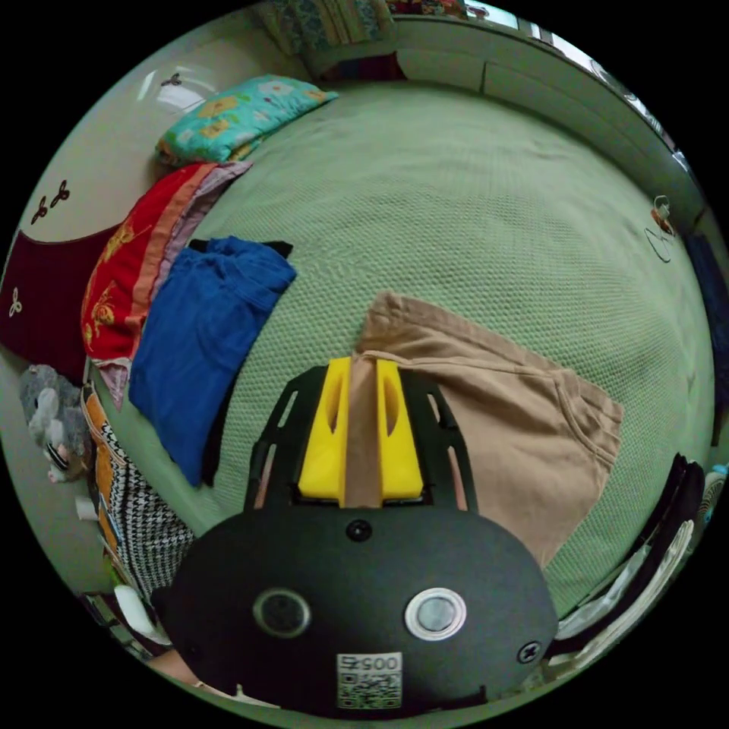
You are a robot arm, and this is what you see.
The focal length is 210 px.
Q: What's the 3D distance the blue garment located at (201, 334) to the spot at pixel (418, 286), in centimetres? Format: JSON
A: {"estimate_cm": 26.6}
